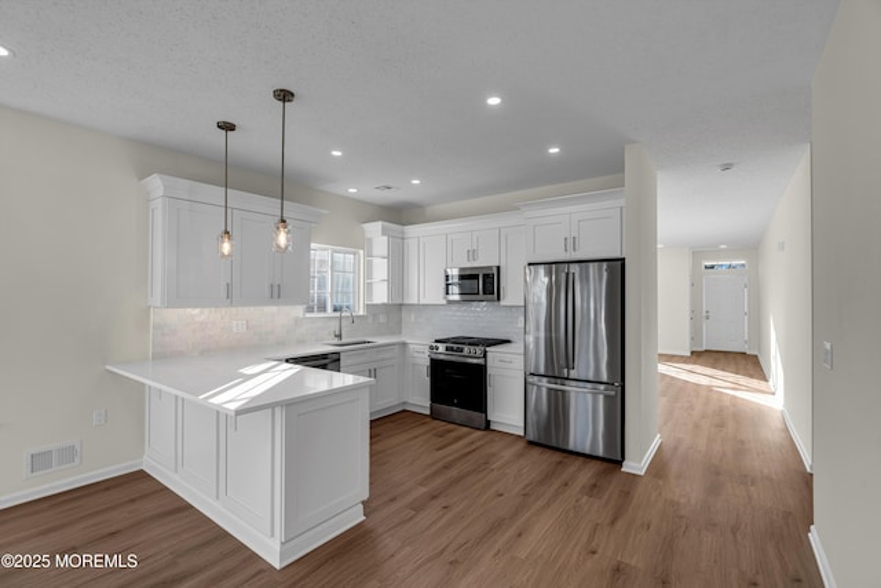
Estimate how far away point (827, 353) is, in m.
2.184
